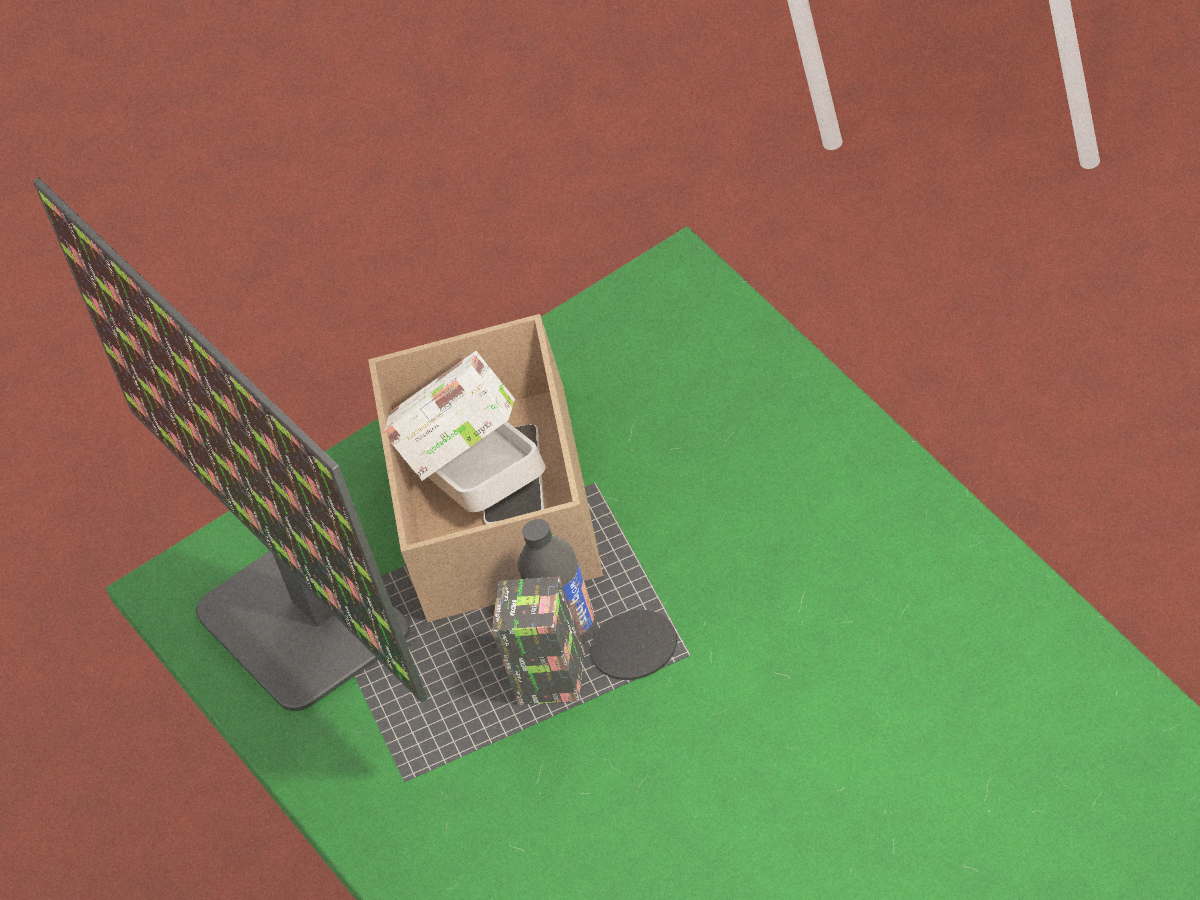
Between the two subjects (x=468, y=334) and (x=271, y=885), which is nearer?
(x=468, y=334)

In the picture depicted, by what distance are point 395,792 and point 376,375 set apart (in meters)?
0.52

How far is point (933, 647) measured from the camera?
4843 mm

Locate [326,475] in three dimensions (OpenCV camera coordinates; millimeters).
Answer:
(-272, 25, 4542)

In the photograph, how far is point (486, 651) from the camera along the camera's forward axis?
16.313 feet

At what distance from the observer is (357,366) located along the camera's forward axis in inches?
253.46

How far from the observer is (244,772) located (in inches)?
235.39

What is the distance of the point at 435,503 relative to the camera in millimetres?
5132

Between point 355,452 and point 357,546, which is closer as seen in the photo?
point 357,546

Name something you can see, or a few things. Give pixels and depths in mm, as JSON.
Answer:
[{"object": "box", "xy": [538, 640], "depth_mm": 4825}]

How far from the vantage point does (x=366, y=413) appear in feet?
20.91

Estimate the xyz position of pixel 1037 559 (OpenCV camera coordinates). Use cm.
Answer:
(46.8, 11.7, 489.4)

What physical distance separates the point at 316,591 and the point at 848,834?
2.093ft

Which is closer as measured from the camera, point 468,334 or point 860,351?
point 468,334

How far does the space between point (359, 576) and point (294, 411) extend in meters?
1.75

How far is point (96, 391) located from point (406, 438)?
1.54m

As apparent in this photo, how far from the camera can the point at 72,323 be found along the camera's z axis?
6622 millimetres

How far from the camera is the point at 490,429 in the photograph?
504.5 cm
